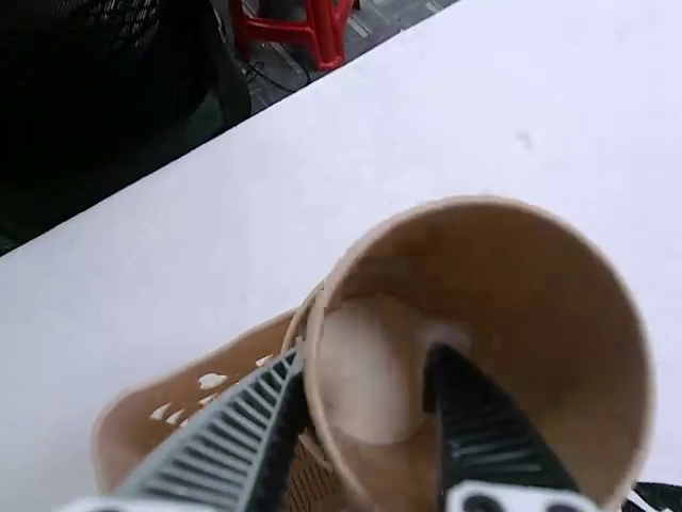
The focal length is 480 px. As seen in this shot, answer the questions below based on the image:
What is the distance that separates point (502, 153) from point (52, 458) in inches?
15.04

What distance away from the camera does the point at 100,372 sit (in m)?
0.343

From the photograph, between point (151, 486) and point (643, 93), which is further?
point (643, 93)

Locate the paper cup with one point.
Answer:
(533, 309)

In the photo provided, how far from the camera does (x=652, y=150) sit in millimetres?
348

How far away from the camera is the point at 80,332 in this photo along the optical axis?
0.358 metres

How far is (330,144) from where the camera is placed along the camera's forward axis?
0.380 meters

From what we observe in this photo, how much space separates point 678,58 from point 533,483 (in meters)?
0.415

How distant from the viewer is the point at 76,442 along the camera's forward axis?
1.070 ft

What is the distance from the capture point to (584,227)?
1.099 ft

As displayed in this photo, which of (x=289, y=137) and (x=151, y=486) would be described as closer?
(x=151, y=486)

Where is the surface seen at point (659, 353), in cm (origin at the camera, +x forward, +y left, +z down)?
(30.5, -20.0, 6.0)

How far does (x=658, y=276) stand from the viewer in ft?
1.047

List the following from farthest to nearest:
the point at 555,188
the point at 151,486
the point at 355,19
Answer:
the point at 355,19 > the point at 555,188 > the point at 151,486

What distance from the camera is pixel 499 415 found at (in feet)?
0.318

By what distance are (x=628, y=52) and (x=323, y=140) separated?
0.811 ft

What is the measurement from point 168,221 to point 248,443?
0.313 meters

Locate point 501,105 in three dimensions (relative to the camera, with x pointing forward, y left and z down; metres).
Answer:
(0.373, -0.123, -0.119)
